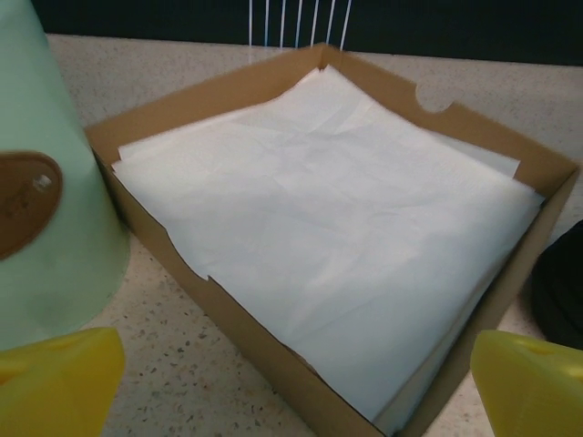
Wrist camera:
The napkin box seen at <545, 170>: still ahead of the fingertips after they advance 7.7 inches in the direction they face?
no
what sideways move puts the gripper in line with the napkin box seen at <545, 170>?
right by 6.4 inches
